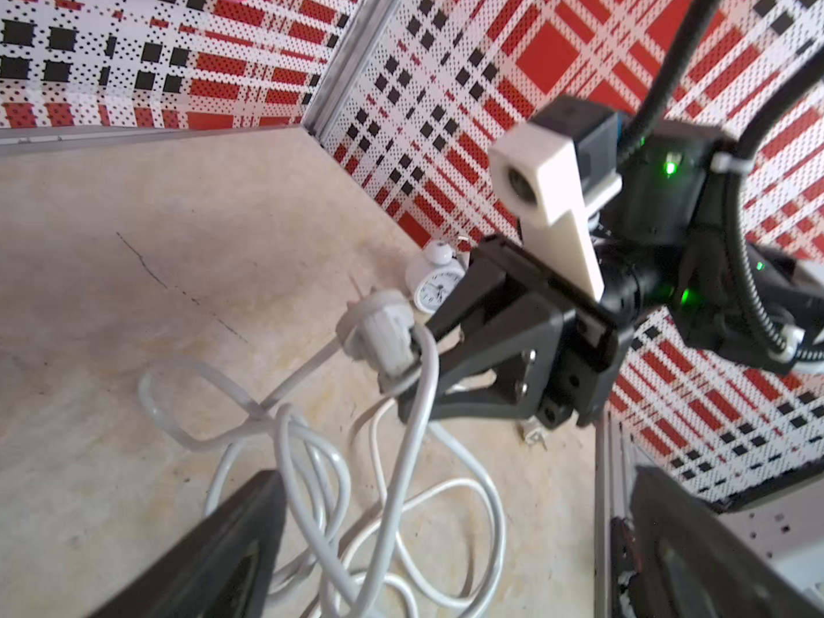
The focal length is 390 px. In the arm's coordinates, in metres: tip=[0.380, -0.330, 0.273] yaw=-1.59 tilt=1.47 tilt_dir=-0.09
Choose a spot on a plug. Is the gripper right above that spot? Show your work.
Plug: at (375, 334)
Spot straight below the gripper: below the picture
Offset right in the picture ≈ -0.018 m
Offset up in the picture ≈ 0.065 m
Picture right, in the arm's axes = (cos(yaw), sin(yaw)) = (cos(-1.59), sin(-1.59)) = (-0.019, -1.000)
Picture up, in the arm's axes = (-sin(yaw), cos(yaw)) = (1.000, -0.019)
Move = offset right × picture right + offset up × picture up = -0.018 × (-0.019, -1.000) + 0.065 × (1.000, -0.019) = (0.065, 0.017) m
Goal = tip + move = (0.380, -0.330) + (0.065, 0.017) = (0.445, -0.313) m
Distance to move = √(0.065² + 0.017²) = 0.067 m
Lined up (within 0.02 m)? 0.067 ≥ 0.02, so no
